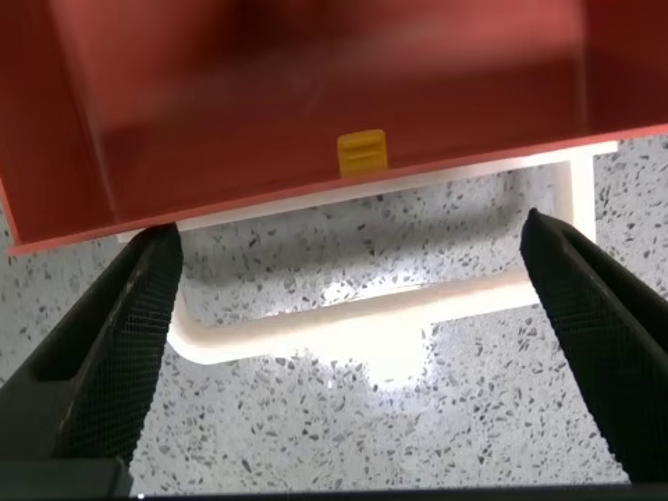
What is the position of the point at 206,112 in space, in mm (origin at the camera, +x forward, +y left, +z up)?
(157, 45, 49)

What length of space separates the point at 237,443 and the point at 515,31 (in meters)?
0.203

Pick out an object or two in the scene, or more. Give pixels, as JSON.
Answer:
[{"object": "handle", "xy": [355, 313]}]

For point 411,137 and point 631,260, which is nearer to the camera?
point 411,137

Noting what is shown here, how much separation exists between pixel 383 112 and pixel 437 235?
59mm

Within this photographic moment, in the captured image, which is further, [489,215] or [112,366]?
[489,215]

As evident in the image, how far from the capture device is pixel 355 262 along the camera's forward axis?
7.49 inches

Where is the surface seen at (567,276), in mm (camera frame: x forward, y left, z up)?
(96, -49, -5)

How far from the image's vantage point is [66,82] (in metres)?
0.146

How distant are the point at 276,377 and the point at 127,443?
4.68 inches

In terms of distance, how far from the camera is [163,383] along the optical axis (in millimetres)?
196

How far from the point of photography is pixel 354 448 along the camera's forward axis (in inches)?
8.28

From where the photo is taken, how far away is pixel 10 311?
0.604 feet

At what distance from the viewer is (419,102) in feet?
0.523

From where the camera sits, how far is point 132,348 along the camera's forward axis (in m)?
0.086

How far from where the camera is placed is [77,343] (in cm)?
7.8

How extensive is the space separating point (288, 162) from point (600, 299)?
10.6cm

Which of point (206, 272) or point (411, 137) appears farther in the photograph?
point (206, 272)
